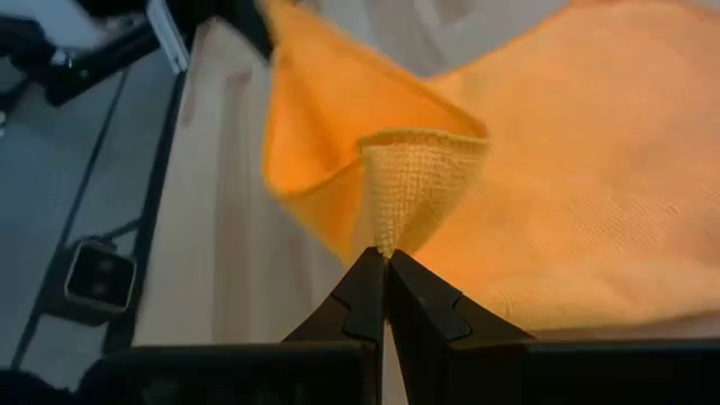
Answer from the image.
Query: How far is pixel (x=587, y=162) located from pixel (x=297, y=107)?
1) 15.2 cm
2) 10.7 cm
Result: 1
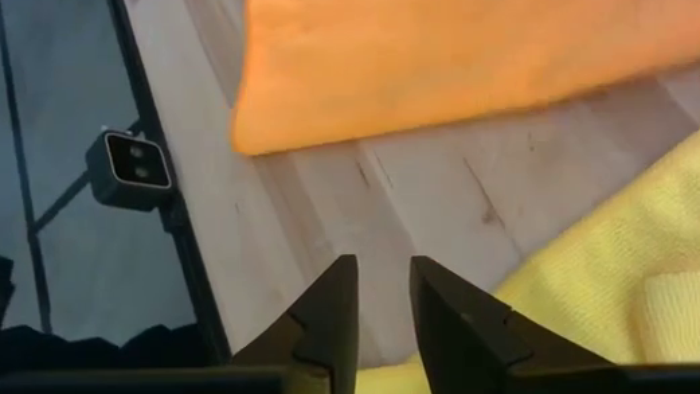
Query: How far is pixel (x=379, y=390) located from pixel (x=405, y=153)?
1) 7.4 cm
2) 12.3 cm
Result: 2
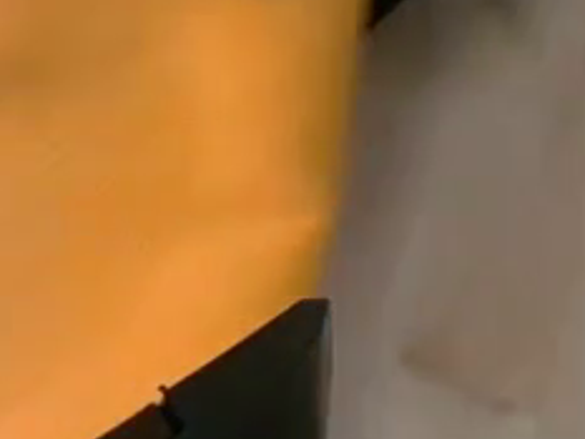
Query: How far is pixel (x=292, y=151) located from pixel (x=510, y=352)?
1) 7.9 cm
2) 3.8 cm
3) 0.9 cm
4) 1.9 cm
Result: 1
